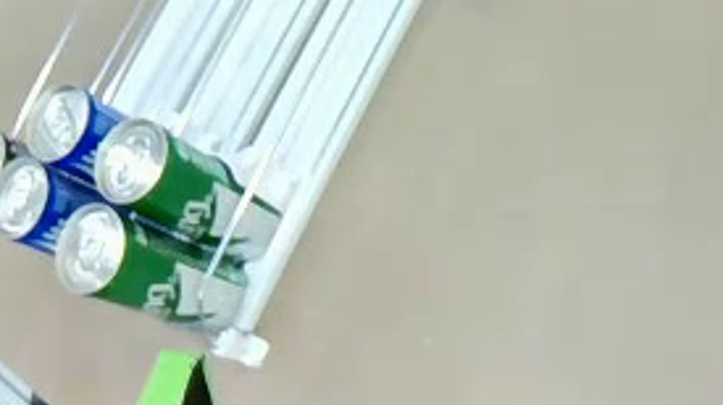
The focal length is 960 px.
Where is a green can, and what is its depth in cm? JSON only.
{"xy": [148, 172], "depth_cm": 50.7}
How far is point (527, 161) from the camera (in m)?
0.594
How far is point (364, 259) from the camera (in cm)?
60.1
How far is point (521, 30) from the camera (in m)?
0.632
